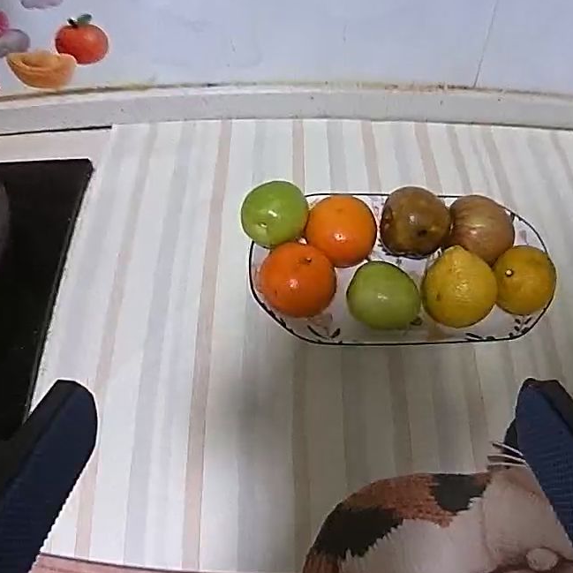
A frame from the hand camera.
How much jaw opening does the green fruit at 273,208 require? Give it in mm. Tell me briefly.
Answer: Probably around 57 millimeters.
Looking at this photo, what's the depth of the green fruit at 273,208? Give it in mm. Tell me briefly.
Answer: Around 444 millimeters.
